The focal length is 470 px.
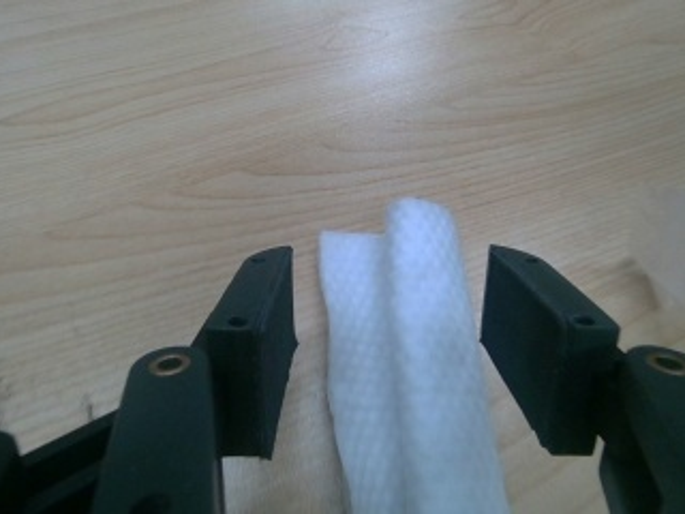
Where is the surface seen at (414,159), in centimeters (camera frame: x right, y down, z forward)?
(2.6, -3.5, 16.7)

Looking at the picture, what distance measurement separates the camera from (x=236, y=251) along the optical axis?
0.144 m

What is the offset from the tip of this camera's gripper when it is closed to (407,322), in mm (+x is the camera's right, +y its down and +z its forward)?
(8, 10, 10)

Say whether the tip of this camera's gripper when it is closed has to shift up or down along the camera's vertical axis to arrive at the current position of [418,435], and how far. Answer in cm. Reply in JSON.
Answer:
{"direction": "down", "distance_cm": 3.4}

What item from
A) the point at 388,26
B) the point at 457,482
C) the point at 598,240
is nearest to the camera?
the point at 457,482

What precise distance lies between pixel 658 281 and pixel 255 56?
0.167 metres

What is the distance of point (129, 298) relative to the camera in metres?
0.133

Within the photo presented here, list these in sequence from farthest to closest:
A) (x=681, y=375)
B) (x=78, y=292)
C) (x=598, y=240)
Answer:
(x=598, y=240) > (x=78, y=292) > (x=681, y=375)

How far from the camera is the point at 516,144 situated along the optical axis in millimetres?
175

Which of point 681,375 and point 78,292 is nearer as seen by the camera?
point 681,375

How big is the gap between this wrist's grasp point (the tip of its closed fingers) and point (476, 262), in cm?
4.8

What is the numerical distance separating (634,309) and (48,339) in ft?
0.563

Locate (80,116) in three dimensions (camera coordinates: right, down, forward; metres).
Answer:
(-0.095, -0.051, 0.167)

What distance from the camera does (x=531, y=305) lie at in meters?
0.080

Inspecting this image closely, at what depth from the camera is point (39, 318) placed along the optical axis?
0.422ft

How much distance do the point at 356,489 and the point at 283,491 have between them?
0.018m

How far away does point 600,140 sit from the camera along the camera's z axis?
17.9cm

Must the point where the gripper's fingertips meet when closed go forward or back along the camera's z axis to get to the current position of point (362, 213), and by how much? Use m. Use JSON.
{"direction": "forward", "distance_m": 0.041}

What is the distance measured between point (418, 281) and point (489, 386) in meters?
0.034

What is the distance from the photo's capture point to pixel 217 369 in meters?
0.072

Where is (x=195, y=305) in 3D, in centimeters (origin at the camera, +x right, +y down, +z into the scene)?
(-4.2, 1.4, 13.4)

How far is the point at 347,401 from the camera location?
11.8 cm

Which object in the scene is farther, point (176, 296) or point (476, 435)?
point (176, 296)

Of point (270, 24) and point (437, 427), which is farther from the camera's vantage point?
point (270, 24)

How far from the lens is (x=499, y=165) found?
0.553 feet

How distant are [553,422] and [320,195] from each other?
10.3 centimetres
